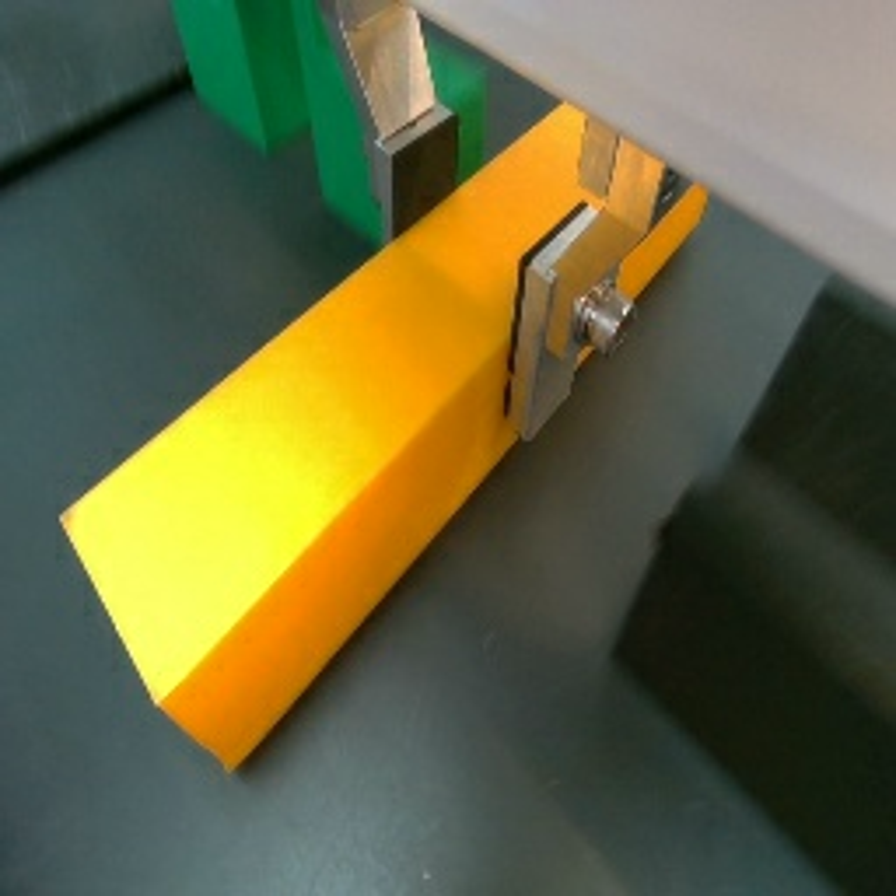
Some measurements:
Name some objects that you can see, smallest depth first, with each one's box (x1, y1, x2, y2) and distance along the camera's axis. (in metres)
green block: [294, 0, 486, 245], 0.195 m
green block: [172, 0, 308, 150], 0.217 m

